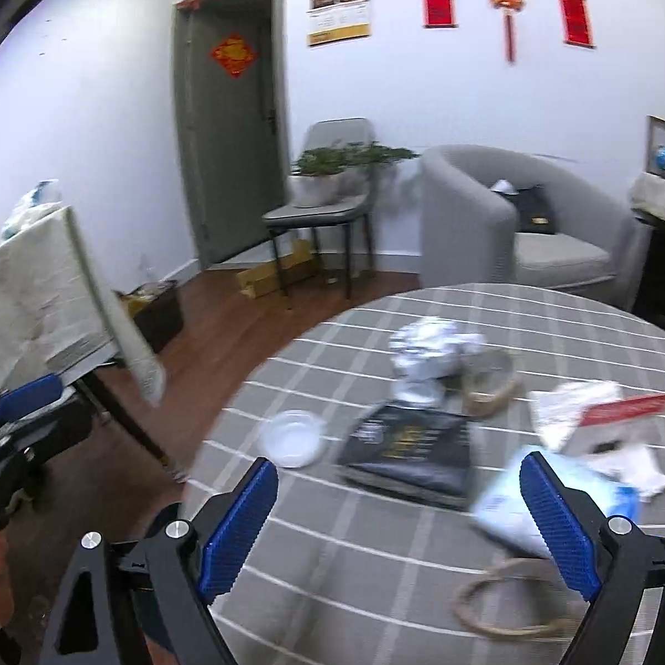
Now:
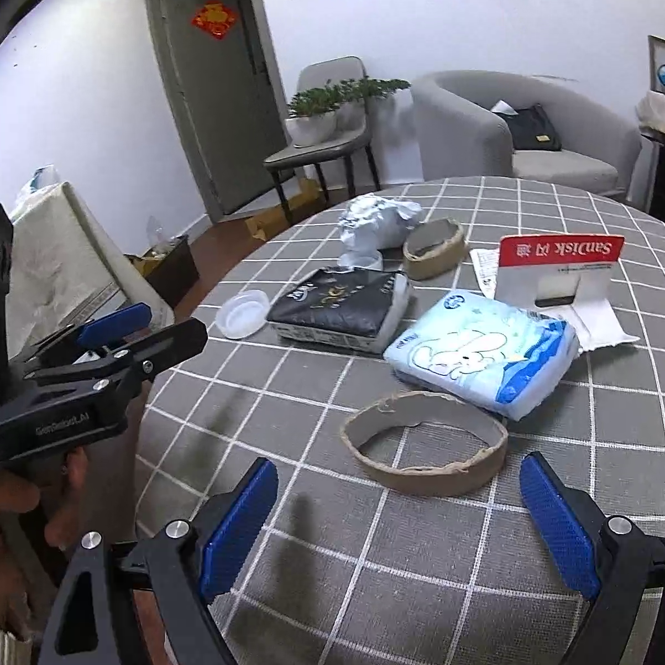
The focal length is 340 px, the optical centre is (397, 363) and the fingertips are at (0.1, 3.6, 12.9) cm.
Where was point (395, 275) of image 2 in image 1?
[466, 421]
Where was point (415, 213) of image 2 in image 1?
[479, 347]
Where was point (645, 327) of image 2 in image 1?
out of view
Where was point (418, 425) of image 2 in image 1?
[510, 579]
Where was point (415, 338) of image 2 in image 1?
[504, 500]
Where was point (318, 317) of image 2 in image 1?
[401, 469]
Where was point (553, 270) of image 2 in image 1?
[611, 425]
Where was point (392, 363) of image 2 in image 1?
[480, 523]
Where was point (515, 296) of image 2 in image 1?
[576, 446]
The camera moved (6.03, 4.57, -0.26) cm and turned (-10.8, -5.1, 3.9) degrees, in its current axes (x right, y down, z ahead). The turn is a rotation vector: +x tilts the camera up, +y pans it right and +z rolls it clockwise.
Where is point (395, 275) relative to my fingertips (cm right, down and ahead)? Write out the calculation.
In image 1: (466, 421)
Lens distortion: small
Corrected for the turn = (466, 421) rotated by (10.8, 5.1, -3.9) degrees = (499, 351)
Disparity in x = 499 - 395 = 104 px
Pixels from centre = 499 - 397 = 102 px
Depth = (focal length * move right - pixels from centre * move ahead) / disparity = (340 * 6.03 - 102 * (-0.26)) / 104 = (2050.2 - (-26.52)) / 104 = 2076.72 / 104 = 20.0 cm
Right of the camera = (x - centre x) * depth / focal length = (395 - 397) * 20.0 / 340 = -0.1 cm
Down from the camera = (y - centre y) * depth / focal length = (275 - 363) * 20.0 / 340 = -5.2 cm
Offset = (right, down, depth) - fingertips = (-0.1, -5.2, 20.0) - (0.1, 3.6, 12.9) = (-0.2, -8.8, 7.1) cm
Between the fingers? no
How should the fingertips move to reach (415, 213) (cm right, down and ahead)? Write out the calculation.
In image 1: (479, 347)
Lens distortion: small
Corrected for the turn = (479, 347) rotated by (10.8, 5.1, -3.9) degrees = (511, 273)
Disparity in x = 511 - 415 = 96 px
Pixels from centre = 511 - 397 = 114 px
Depth = (focal length * move right - pixels from centre * move ahead) / disparity = (340 * 6.03 - 114 * (-0.26)) / 96 = (2050.2 - (-29.64)) / 96 = 2079.84 / 96 = 21.7 cm
Right of the camera: about 1.2 cm
Down from the camera: about -10.3 cm
Offset = (right, down, depth) - fingertips = (1.2, -10.3, 21.7) - (0.1, 3.6, 12.9) = (1.1, -13.9, 8.8) cm
Between the fingers? no
